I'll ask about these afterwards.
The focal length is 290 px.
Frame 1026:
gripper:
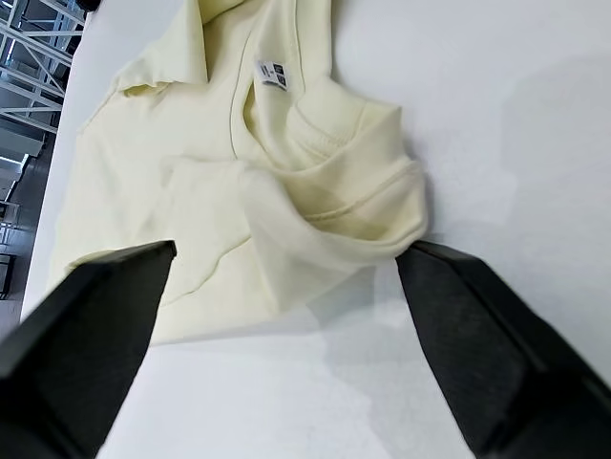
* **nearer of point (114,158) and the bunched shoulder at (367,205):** The bunched shoulder at (367,205).
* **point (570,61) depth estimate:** 79 millimetres.
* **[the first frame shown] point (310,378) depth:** 113 millimetres.
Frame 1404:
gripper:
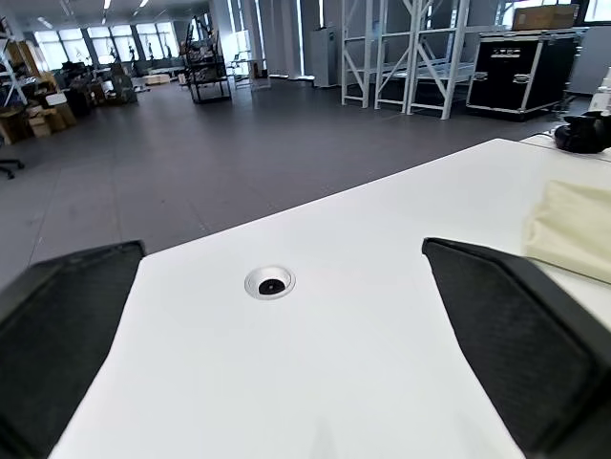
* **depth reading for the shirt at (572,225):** 436 millimetres.
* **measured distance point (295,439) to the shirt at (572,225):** 500 millimetres.
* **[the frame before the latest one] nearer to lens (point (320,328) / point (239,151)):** Point (320,328).
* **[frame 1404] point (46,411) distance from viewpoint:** 57 millimetres.
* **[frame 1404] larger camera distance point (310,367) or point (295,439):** Point (310,367).
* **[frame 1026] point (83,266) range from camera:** 65 millimetres.
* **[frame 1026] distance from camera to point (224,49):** 195 millimetres.
